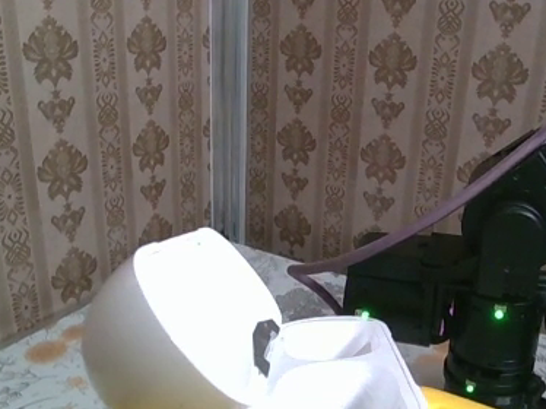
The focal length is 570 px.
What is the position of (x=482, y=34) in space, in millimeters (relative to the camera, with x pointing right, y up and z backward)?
(254, 206, -666)

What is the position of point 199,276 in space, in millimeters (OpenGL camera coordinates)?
(-9, -9, -74)

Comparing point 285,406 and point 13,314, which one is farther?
point 13,314

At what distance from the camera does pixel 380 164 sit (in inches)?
31.10

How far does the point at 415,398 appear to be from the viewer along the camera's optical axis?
0.206 feet

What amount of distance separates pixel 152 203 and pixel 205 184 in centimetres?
11.4

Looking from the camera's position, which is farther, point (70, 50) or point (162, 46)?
point (162, 46)

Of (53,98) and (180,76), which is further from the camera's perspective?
(180,76)

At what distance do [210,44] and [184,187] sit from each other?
21.7 centimetres

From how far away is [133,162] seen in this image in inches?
30.64

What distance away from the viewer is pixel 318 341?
0.277 feet

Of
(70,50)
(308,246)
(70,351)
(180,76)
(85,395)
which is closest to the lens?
(85,395)

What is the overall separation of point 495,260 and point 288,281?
1.577 ft

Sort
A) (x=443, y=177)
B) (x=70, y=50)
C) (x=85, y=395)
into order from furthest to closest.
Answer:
(x=443, y=177), (x=70, y=50), (x=85, y=395)

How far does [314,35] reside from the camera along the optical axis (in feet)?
2.60

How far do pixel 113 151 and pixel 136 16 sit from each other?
0.17 metres

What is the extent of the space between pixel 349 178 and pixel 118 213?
323mm

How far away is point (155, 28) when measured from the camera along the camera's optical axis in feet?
2.49

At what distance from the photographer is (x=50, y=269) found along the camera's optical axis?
70.5cm

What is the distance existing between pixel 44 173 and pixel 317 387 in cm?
65.8

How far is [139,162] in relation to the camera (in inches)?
31.05

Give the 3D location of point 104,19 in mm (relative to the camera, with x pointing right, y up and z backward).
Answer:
(-197, 218, -691)

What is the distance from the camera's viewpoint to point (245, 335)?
0.07 meters
